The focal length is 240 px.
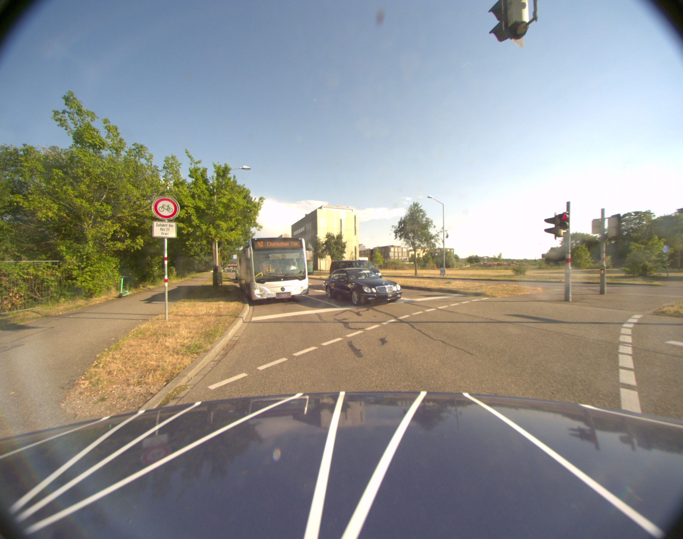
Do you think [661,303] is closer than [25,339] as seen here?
No

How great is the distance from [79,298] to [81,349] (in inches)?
323

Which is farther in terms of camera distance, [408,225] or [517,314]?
[408,225]

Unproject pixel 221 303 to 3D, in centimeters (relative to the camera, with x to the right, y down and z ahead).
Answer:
(-528, 138, 1047)

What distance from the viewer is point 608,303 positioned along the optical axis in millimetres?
8324

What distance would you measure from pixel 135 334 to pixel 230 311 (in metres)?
3.06

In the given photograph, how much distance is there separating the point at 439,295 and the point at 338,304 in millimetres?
5156

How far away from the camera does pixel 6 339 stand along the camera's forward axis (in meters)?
5.72

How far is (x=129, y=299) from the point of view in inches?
496

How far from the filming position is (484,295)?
10.5m

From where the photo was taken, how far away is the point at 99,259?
12080 mm

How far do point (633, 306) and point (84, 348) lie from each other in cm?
1505

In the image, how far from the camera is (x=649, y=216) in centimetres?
5939

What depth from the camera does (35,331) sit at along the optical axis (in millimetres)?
6432

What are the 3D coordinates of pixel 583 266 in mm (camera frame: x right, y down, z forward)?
(48119, -1160, 47966)

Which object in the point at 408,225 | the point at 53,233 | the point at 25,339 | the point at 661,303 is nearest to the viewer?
the point at 25,339

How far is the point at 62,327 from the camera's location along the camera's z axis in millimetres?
6890

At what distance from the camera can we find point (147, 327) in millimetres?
6680

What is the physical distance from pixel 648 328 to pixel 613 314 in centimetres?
163

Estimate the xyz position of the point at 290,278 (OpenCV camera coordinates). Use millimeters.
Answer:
(-2288, 264, 10537)

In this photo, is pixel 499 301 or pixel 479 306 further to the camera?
pixel 499 301

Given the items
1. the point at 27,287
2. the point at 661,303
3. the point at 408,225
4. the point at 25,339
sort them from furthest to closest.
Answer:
the point at 408,225, the point at 27,287, the point at 661,303, the point at 25,339

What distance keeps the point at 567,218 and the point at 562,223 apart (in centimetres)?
20
